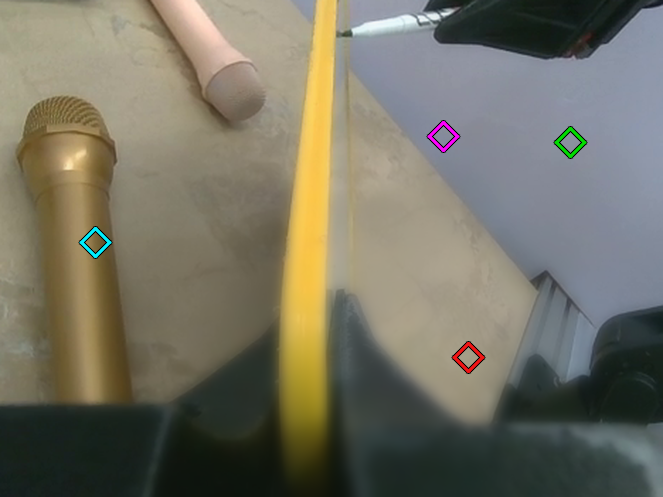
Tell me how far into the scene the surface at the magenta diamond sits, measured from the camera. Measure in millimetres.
~730 mm.
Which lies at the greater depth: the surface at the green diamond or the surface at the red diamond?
The surface at the green diamond.
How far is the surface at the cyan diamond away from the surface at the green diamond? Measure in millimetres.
~576 mm.
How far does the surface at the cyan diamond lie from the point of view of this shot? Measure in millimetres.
~282 mm.
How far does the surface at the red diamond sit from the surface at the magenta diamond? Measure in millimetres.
~339 mm.
